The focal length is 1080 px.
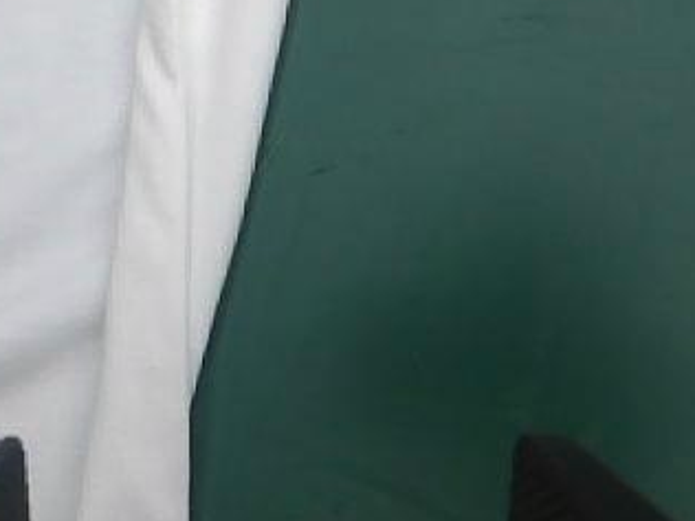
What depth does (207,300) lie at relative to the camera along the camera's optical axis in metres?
0.257

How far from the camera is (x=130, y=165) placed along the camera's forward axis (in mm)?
258

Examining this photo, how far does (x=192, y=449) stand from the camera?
0.852ft

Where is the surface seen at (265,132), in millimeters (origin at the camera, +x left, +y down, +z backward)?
(19, -30, -255)

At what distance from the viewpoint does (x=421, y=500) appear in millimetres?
251

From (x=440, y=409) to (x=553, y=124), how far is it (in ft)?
0.225

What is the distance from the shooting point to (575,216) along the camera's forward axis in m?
0.244

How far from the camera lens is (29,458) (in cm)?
26.2

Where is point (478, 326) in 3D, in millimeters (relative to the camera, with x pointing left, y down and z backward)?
(-29, 15, -248)

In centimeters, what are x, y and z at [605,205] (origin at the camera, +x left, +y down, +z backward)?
(-5.6, -1.2, -24.3)

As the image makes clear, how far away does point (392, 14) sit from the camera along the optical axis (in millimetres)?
250

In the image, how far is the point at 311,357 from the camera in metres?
0.254

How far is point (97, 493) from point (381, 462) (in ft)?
0.223

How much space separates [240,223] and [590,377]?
0.282ft

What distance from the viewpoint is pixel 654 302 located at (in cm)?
24.2

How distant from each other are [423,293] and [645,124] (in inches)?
2.37

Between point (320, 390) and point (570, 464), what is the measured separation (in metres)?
0.145

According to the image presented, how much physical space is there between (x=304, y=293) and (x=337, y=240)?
0.048 feet
